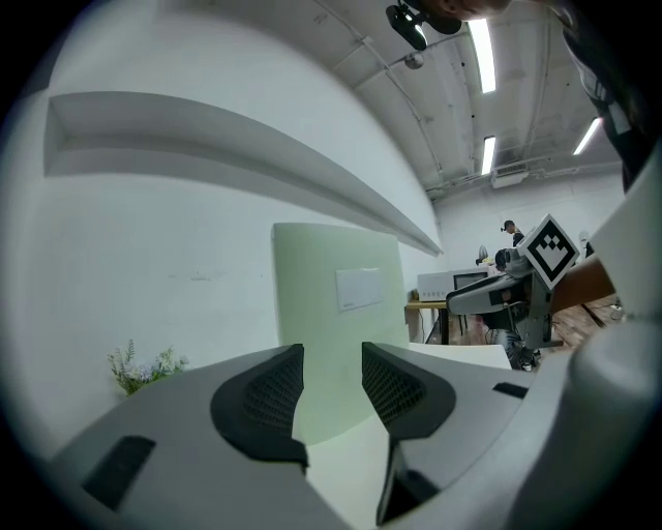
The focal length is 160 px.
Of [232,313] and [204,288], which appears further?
[232,313]

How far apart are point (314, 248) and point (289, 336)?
113 mm

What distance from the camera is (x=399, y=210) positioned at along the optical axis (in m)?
1.12

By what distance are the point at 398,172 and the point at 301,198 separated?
139.0cm

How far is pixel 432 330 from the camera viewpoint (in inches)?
82.29

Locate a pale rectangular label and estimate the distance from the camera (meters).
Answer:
(359, 289), 0.226 meters

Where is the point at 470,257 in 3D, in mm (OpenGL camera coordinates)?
(3922, 235, -3538)

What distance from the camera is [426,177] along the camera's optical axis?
10.143 feet

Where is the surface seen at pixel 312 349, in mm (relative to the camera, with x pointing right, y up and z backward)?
(-23, -106, -182)

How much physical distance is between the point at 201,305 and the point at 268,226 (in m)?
0.32

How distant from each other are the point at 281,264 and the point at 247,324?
0.34m

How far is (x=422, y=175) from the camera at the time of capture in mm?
3027

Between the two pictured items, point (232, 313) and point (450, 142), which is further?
point (450, 142)

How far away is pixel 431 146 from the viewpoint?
207.3 cm

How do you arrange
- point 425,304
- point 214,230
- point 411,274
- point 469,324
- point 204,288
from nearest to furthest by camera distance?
point 204,288, point 214,230, point 425,304, point 411,274, point 469,324

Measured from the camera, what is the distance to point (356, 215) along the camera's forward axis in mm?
941

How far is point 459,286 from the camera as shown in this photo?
1036 millimetres

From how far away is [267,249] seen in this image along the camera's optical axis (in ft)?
1.62
